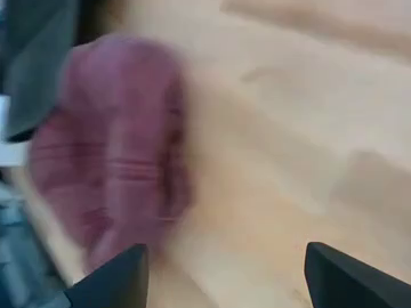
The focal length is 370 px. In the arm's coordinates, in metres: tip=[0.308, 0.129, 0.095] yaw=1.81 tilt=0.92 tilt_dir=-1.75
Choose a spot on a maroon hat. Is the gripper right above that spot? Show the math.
Maroon hat: at (121, 145)
Spot straight below the gripper: (388, 238)
Gap right in the picture ≈ -0.139 m
Gap up in the picture ≈ 0.051 m
Picture right, in the arm's axes = (cos(yaw), sin(yaw)) = (cos(1.81), sin(1.81)) = (-0.237, 0.972)
Picture up, in the arm's axes = (-sin(yaw), cos(yaw)) = (-0.972, -0.237)
Move = gap right × picture right + gap up × picture up = -0.139 × (-0.237, 0.972) + 0.051 × (-0.972, -0.237) = (-0.017, -0.147) m
New position = tip + move = (0.308, 0.129) + (-0.017, -0.147) = (0.291, -0.018) m
Distance to move = √((-0.017)² + (-0.147)²) = 0.148 m
Lined up (within 0.02 m)? 0.148 ≥ 0.02, so no
